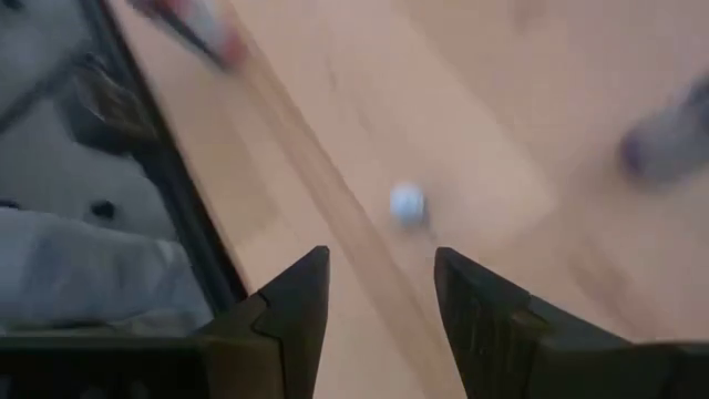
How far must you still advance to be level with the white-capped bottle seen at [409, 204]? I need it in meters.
Counting only the direction the gripper points, the white-capped bottle seen at [409, 204] is ahead of the jaw tips by 0.083 meters.
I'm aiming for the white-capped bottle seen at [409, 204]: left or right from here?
To line up with the white-capped bottle seen at [409, 204], the gripper must shift right.
